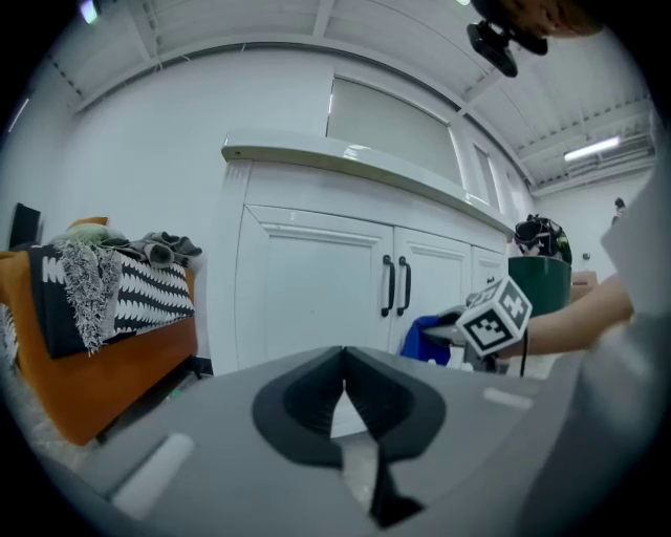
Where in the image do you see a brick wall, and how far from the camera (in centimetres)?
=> not in this picture
